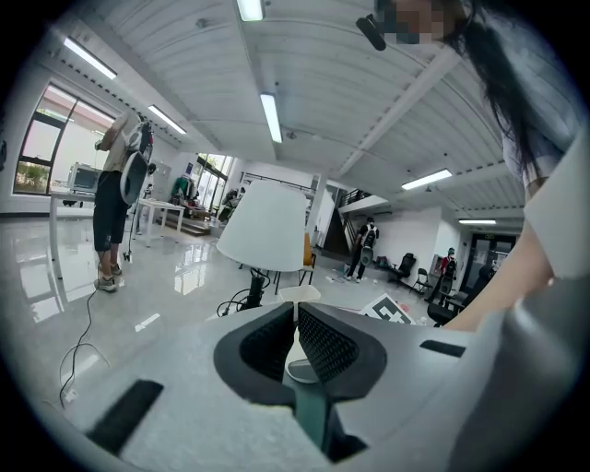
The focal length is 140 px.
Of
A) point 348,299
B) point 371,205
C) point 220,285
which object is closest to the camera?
point 220,285

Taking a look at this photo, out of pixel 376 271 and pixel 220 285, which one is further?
pixel 376 271

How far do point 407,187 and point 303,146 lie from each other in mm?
2560

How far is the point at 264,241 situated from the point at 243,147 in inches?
174.30

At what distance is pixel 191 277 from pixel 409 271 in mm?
5581

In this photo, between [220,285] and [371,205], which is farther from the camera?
[371,205]

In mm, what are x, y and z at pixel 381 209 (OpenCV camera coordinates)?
(3631, -1073, 5303)

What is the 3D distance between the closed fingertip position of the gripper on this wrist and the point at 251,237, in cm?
16.8

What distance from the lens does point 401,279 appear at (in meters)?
3.981

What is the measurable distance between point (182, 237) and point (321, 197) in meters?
3.794

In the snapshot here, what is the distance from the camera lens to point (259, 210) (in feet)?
0.832

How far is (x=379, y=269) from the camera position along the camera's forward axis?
13.950 ft

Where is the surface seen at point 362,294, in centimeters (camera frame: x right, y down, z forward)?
(138.0, 122.2, 256.2)

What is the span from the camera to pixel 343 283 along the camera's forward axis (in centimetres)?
300.8

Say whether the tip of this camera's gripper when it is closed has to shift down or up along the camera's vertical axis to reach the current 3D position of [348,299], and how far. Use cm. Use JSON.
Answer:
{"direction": "down", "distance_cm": 108.6}

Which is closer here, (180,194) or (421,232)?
(421,232)

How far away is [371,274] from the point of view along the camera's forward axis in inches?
161.30

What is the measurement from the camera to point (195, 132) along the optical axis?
271.7 cm

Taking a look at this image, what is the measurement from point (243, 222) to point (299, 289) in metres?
0.347

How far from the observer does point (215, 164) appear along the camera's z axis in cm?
492.7

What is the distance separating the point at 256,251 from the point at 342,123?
2757 mm

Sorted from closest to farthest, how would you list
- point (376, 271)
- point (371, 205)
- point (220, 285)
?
point (220, 285), point (376, 271), point (371, 205)

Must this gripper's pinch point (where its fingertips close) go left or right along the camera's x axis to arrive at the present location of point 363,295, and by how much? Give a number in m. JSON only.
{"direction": "right", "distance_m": 1.374}

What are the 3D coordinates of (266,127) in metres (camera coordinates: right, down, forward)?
(-0.609, -2.305, 2.519)

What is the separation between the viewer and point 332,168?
373.6cm

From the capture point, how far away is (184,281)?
139.4 cm

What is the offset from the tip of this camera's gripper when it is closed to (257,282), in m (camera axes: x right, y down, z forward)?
(-0.103, 0.067, 0.225)
